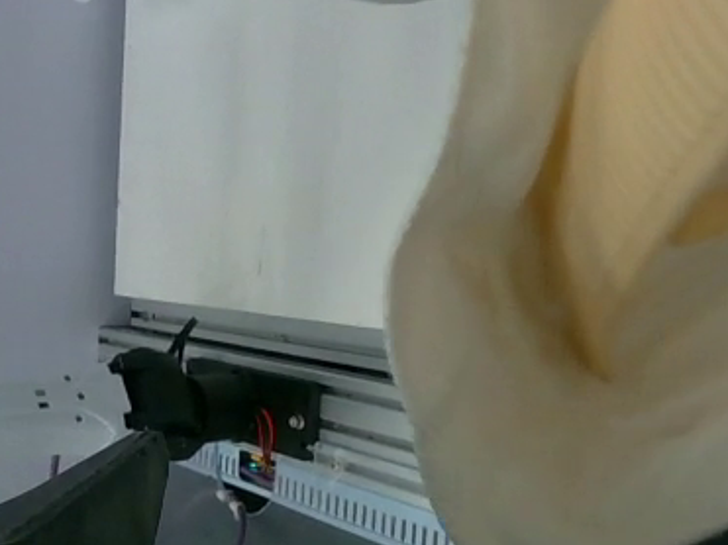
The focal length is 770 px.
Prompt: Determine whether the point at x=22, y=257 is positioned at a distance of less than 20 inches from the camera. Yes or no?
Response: no

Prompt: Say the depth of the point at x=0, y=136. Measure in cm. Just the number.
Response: 86.5

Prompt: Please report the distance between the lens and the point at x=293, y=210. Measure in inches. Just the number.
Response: 27.6

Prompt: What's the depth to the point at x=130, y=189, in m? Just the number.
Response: 0.915

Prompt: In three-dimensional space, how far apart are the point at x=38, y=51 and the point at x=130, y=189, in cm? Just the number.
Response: 17.8

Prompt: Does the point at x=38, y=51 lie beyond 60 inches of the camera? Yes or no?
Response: no

